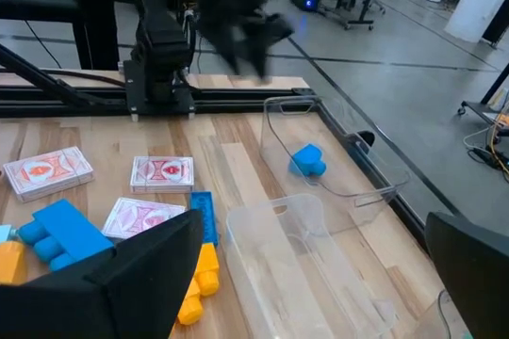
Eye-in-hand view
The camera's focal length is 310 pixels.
(1) Should the hand be moved left or right to match up with the blue brick at [198, 196]?
Solution: left
(2) In gripper-forward terms, how far away is the small blue toy at [64, 238] from the tips?
Solution: about 208 millimetres
(3) Distance of the blue brick at [198, 196] from the lens?
Solution: about 476 millimetres
(4) Report the horizontal and vertical correction that brings the gripper in line with the small blue toy at [64, 238].
Solution: left 270 millimetres and down 143 millimetres
